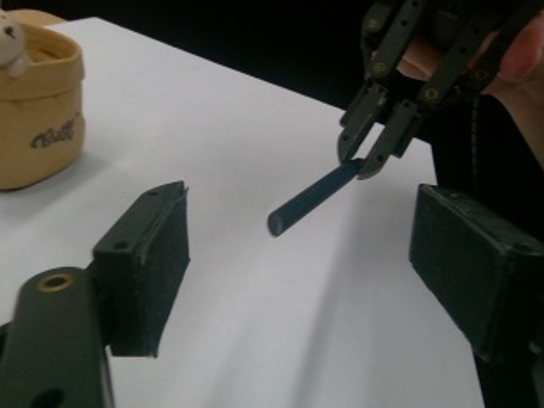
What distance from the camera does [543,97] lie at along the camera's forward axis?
0.829 feet

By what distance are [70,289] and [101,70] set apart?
1.266ft

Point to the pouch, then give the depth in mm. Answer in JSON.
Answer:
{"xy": [7, 111], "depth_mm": 194}

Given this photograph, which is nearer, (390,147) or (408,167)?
(390,147)

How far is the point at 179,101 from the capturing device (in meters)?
0.382

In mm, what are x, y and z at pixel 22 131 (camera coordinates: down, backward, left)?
(-41, -204, 141)

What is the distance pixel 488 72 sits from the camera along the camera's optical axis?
0.162m

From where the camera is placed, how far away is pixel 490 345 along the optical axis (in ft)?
0.247

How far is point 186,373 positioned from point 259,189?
16.2 cm

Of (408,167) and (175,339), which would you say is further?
(408,167)

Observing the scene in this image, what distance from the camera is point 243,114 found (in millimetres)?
400

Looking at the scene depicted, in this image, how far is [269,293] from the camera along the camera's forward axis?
220 mm

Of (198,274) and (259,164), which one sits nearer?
(198,274)

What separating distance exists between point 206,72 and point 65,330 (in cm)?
45.1

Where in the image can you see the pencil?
[315,199]

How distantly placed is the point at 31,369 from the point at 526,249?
85mm

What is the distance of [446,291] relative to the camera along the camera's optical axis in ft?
0.292

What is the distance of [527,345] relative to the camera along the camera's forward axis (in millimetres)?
75

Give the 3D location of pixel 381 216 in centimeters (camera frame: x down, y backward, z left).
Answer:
(1.1, -32.0, -9.4)
